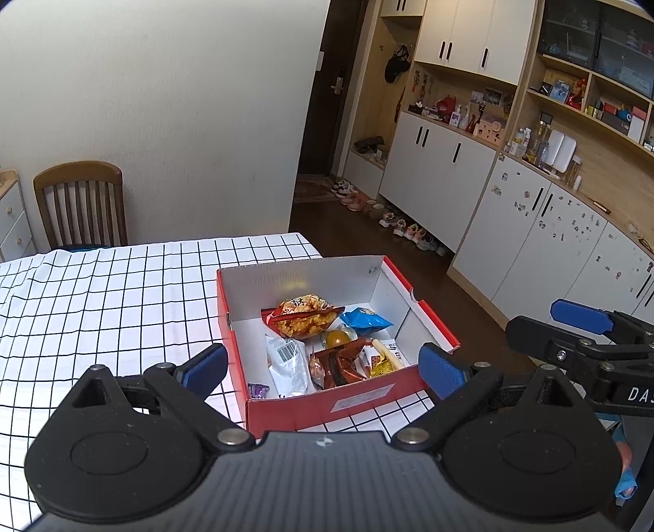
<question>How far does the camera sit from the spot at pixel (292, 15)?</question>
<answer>885 mm</answer>
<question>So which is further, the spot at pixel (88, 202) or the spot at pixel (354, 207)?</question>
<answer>The spot at pixel (354, 207)</answer>
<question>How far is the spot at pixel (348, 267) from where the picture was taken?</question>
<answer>499 mm</answer>
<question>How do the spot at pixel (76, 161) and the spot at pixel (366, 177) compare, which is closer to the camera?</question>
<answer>The spot at pixel (76, 161)</answer>
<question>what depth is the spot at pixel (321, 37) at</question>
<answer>994 mm</answer>
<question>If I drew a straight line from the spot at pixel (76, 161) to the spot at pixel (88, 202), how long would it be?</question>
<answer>182 mm</answer>
